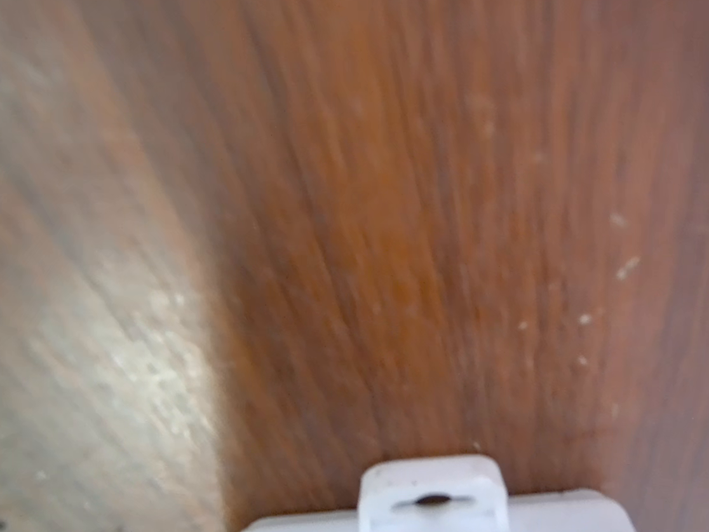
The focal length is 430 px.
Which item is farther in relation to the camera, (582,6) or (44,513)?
(44,513)

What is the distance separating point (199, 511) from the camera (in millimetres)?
84

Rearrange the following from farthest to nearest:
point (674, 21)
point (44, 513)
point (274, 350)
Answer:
point (44, 513) → point (274, 350) → point (674, 21)

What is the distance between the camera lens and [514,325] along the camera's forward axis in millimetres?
60

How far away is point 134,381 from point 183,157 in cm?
3.4

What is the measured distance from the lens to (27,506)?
0.277 feet

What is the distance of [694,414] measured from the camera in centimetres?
6.7

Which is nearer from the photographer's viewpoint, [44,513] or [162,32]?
[162,32]

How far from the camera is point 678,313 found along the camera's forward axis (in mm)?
58

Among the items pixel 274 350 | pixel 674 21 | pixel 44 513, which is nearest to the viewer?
pixel 674 21

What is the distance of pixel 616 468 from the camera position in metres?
0.075

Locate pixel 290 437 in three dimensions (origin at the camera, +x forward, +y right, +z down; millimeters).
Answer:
(73, -10, 27)

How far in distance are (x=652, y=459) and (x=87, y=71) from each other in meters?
0.103

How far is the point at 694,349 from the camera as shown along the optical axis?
0.060 m

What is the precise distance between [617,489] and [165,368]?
88mm

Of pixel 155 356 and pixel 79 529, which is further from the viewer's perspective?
pixel 79 529

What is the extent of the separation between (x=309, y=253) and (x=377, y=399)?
0.084 feet

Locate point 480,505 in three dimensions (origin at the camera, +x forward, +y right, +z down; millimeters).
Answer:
(66, 21, 38)

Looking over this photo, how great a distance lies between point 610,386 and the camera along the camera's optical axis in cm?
6.4

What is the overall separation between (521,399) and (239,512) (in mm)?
58

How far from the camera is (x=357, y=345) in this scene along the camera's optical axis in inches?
2.45

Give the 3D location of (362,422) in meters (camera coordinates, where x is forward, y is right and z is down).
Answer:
(0.070, 0.002, 0.025)

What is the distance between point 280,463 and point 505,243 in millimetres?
53
